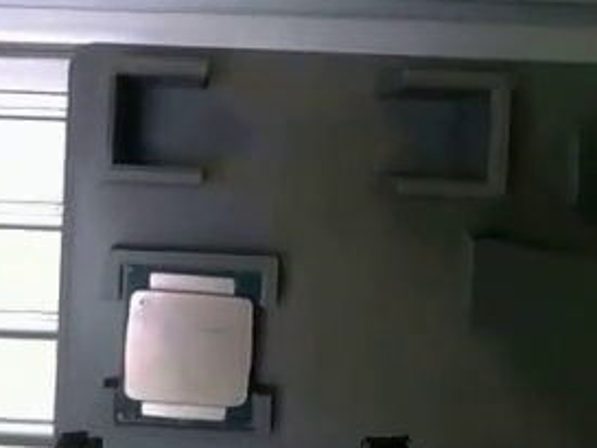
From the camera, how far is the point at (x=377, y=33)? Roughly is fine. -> The point at (x=377, y=33) sits 31 centimeters from the camera.
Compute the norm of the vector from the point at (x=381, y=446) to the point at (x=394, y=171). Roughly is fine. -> Measured in 3D, the distance from the point at (x=381, y=446) to the point at (x=394, y=171) is 17 centimeters.
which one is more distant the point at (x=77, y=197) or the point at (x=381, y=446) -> Of the point at (x=77, y=197) and the point at (x=381, y=446), the more remote from the camera is the point at (x=77, y=197).
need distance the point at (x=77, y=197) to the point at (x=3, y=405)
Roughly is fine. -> distance from the point at (x=77, y=197) to the point at (x=3, y=405) is roughly 8 centimeters
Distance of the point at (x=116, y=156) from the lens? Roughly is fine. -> Along the camera's viewing axis, the point at (x=116, y=156) is 27 centimeters out.
